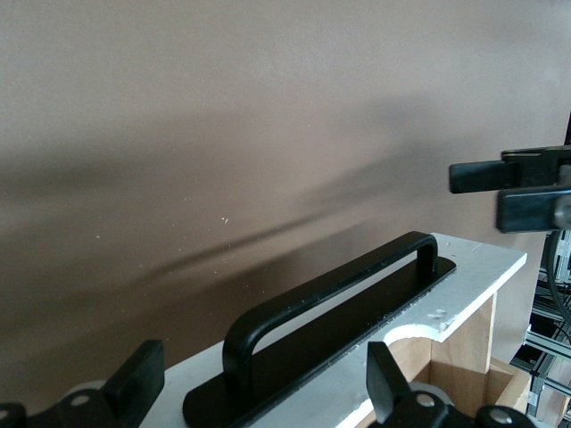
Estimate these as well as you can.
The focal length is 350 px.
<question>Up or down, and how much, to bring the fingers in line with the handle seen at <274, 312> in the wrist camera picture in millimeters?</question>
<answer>18 mm up</answer>
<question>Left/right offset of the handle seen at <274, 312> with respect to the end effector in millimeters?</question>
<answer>4 mm to the right</answer>
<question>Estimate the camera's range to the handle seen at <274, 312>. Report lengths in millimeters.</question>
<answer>161 mm</answer>
